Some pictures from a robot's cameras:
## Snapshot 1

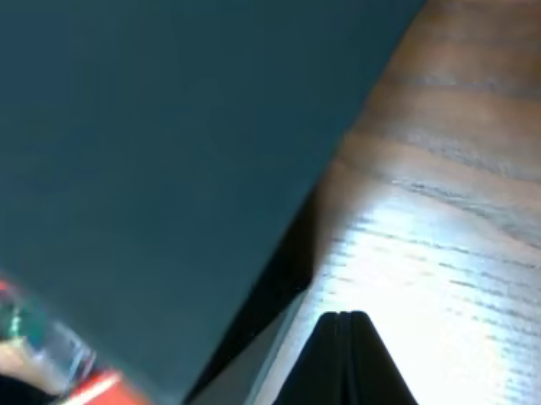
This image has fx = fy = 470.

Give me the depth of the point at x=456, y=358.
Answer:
16.6 cm
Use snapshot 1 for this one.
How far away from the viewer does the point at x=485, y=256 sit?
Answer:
15.0 cm
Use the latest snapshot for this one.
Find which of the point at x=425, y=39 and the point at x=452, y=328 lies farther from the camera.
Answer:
the point at x=452, y=328
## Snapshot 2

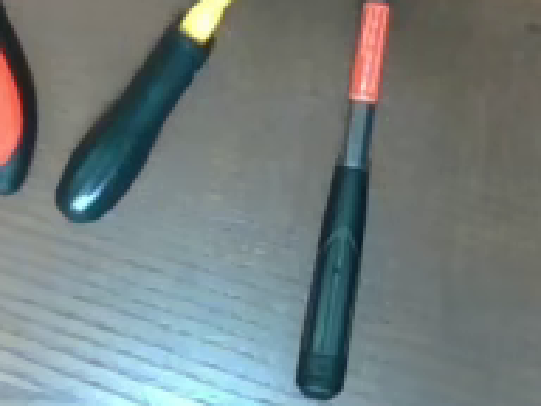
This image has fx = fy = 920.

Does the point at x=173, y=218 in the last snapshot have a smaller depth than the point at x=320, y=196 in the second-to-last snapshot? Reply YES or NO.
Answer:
NO
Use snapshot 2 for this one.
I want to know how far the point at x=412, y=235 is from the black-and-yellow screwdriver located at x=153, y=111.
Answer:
10.4 cm
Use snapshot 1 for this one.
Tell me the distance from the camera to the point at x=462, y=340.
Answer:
16.3 cm
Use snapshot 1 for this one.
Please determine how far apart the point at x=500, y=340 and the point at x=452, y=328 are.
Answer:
1.7 cm
